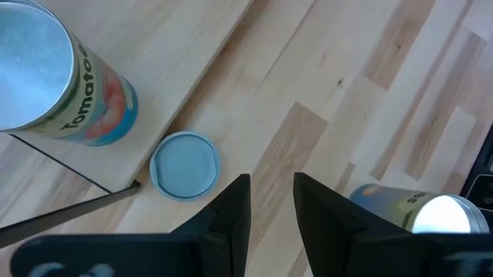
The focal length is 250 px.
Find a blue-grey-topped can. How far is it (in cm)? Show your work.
Pixel: (186, 165)
Opposite edges: (154, 149), (215, 183)
Span in the image = sqrt((215 - 154)^2 + (183 - 149)^2) = 70 px
Real span ≈ 6.4 cm
Depth = focal length * real span / span in the image = 250 * 6.4 / 70 = 22.9 cm
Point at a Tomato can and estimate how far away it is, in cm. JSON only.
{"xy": [54, 85], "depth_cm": 12.3}
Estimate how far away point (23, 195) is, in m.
0.242
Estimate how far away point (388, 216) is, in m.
0.214
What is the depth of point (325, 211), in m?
0.071
